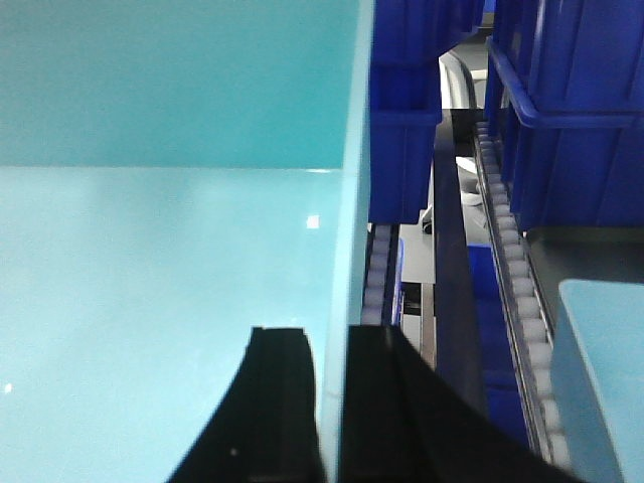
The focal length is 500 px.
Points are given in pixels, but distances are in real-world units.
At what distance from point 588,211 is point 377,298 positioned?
301mm

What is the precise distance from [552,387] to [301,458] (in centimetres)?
46.3

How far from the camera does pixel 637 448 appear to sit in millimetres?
357

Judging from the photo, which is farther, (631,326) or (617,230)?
(617,230)

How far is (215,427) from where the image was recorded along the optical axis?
0.266ft

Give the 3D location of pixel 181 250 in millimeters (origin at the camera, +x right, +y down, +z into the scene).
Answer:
(-63, 11, 223)

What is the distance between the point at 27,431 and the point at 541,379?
44.2 centimetres

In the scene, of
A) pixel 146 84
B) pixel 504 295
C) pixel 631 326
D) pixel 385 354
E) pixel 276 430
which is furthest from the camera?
pixel 504 295

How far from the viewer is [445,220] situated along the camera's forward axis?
696 mm

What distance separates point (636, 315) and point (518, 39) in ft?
1.333

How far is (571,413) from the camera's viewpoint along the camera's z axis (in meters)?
0.408

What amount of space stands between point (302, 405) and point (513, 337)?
51.7cm

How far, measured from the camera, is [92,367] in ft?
0.681

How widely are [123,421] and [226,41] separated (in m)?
0.161

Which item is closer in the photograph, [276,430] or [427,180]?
[276,430]

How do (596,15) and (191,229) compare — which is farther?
(596,15)

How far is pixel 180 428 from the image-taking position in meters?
0.205

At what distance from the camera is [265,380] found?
0.093m

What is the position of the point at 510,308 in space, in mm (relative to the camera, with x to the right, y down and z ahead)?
(220, 97, 583)

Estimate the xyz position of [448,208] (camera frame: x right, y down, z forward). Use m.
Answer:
(0.184, -0.024, 0.722)

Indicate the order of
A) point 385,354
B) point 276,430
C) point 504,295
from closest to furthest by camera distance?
point 276,430
point 385,354
point 504,295

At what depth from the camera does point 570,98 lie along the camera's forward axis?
0.588 m

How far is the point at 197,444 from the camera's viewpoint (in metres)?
0.077
